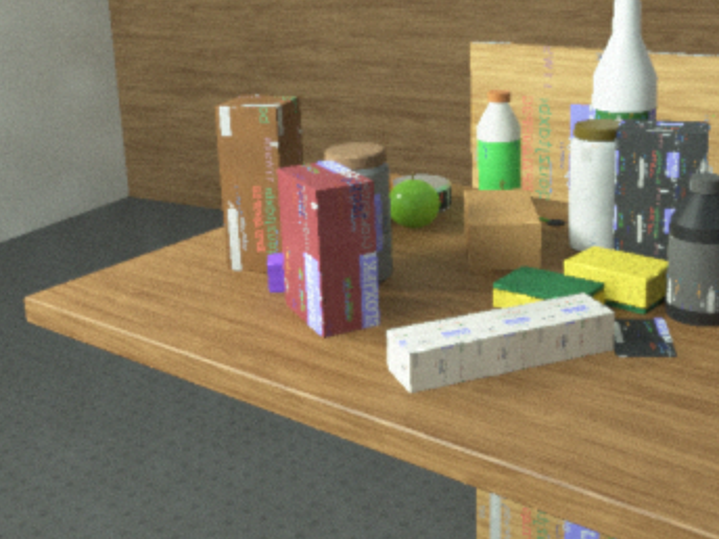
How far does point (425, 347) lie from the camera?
0.85 meters

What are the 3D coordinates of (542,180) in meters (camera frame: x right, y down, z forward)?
(0.310, -0.150, 1.695)

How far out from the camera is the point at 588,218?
44.44 inches

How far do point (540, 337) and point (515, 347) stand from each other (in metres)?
0.03

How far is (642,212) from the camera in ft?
3.44

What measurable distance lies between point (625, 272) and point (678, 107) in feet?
2.01

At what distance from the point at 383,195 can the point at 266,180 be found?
0.447ft

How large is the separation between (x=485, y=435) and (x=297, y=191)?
0.31 m

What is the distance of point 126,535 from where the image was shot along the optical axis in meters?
2.33

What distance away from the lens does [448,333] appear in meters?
0.87

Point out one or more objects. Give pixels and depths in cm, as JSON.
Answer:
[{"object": "sponge", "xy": [623, 278], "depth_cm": 98.6}, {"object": "box", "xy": [498, 341], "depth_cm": 86.6}, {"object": "jar", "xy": [592, 184], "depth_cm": 111.3}, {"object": "bottle", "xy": [703, 255], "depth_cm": 92.6}]

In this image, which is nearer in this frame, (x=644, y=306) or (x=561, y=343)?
(x=561, y=343)

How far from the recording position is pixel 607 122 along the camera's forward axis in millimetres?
1126

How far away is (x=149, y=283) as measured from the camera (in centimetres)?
113.0

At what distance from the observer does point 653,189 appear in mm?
1035

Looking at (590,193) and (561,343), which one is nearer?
(561,343)

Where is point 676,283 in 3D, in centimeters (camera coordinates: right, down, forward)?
(30.1, 1.3, 95.4)
